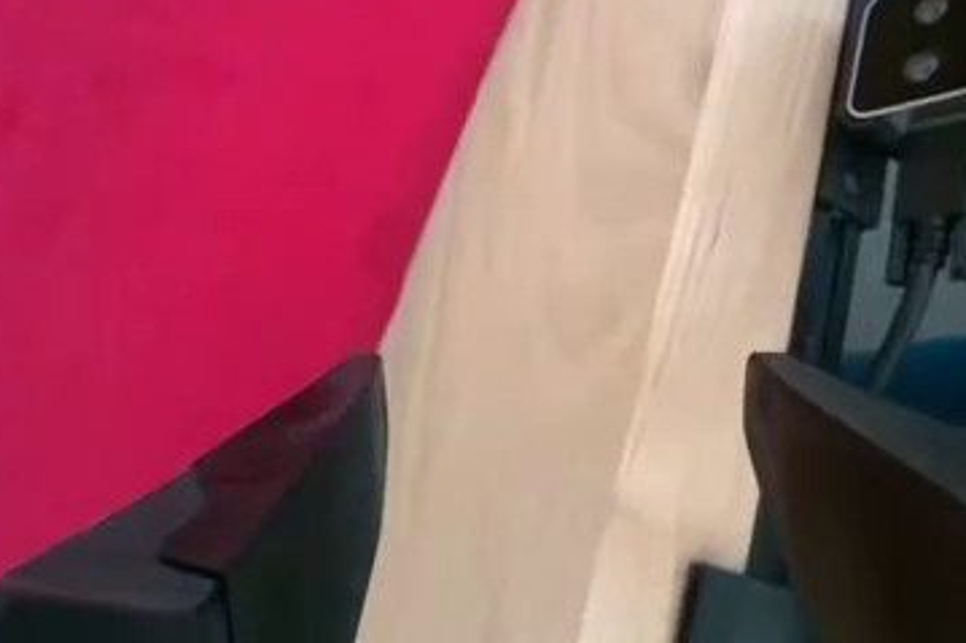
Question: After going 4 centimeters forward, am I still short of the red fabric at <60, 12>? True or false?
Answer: true

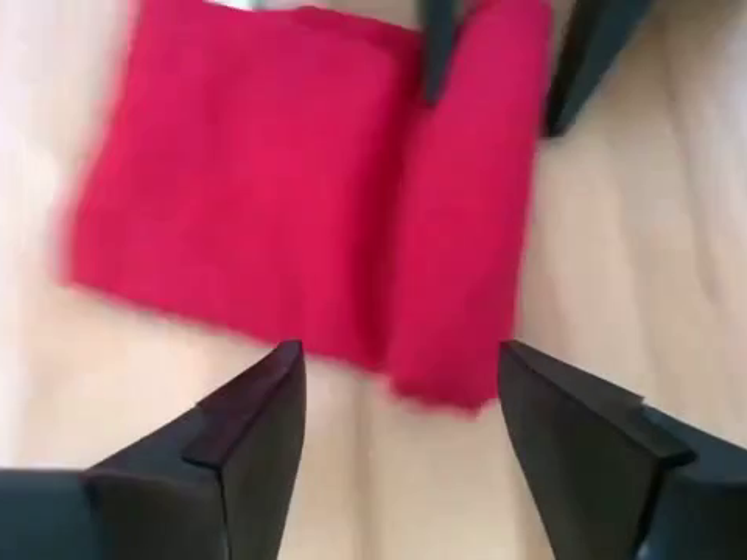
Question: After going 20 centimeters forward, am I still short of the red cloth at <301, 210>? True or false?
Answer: false

